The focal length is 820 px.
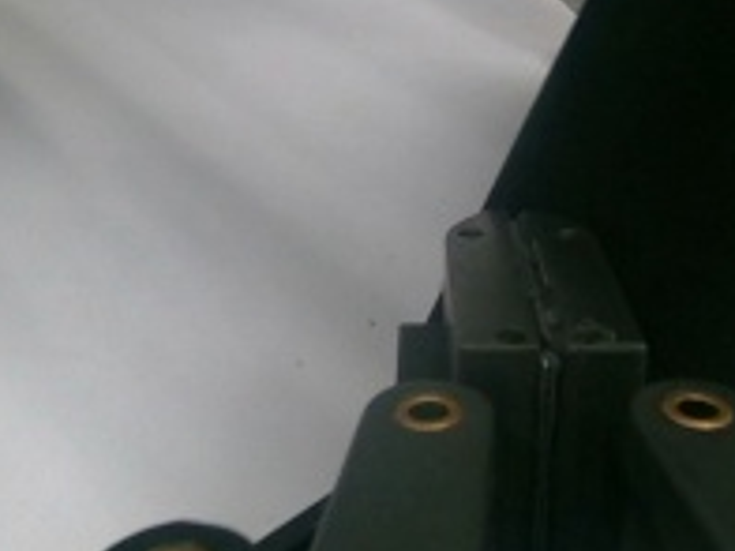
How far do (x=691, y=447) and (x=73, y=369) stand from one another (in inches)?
4.54

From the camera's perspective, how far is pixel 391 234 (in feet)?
0.530

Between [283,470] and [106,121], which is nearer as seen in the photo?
[283,470]

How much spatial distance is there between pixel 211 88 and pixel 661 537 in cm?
15.1

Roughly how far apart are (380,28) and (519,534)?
0.148 metres

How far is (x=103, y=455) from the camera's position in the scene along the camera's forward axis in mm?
139

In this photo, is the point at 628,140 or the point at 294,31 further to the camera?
the point at 294,31

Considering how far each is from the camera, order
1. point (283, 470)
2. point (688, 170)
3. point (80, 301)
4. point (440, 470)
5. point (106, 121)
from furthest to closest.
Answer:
point (106, 121) → point (80, 301) → point (283, 470) → point (688, 170) → point (440, 470)

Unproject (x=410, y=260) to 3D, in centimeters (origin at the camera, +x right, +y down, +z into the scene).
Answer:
(0.9, -0.3, 15.8)

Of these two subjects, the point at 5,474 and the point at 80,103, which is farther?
the point at 80,103

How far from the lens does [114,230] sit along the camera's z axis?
16.5cm

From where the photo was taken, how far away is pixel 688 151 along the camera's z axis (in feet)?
0.269

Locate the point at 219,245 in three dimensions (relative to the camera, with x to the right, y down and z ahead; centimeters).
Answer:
(-2.8, -0.6, 16.2)

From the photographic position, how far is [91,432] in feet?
0.464

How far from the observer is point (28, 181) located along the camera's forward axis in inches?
6.80

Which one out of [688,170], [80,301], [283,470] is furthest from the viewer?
[80,301]

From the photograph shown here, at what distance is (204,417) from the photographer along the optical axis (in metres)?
0.142

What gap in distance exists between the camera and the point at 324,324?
0.151 m

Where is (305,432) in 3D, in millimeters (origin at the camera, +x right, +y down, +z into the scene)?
(-10, 26, 140)

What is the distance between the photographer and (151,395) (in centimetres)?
14.5

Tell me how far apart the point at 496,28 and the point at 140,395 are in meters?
0.119

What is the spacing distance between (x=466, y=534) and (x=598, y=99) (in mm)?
51
